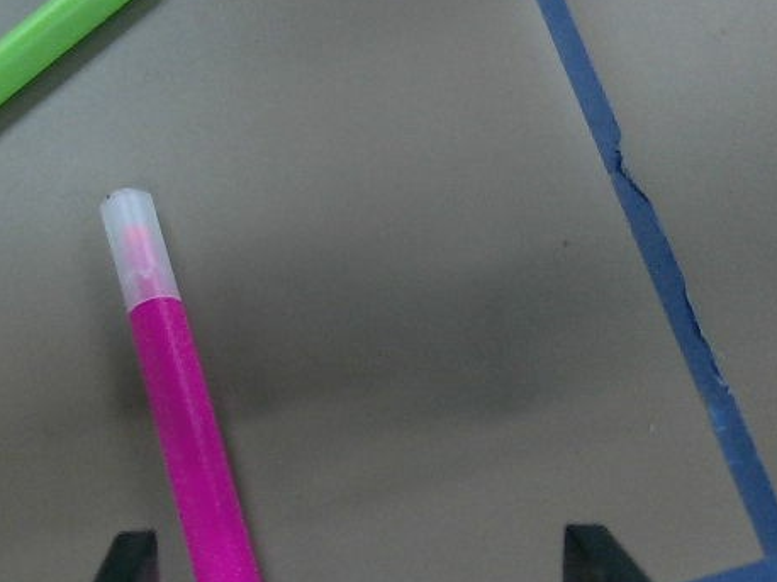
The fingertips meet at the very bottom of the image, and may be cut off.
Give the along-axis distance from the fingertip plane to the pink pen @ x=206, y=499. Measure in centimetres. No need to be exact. 4 centimetres
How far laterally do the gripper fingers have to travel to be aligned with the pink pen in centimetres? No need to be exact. 4 centimetres left
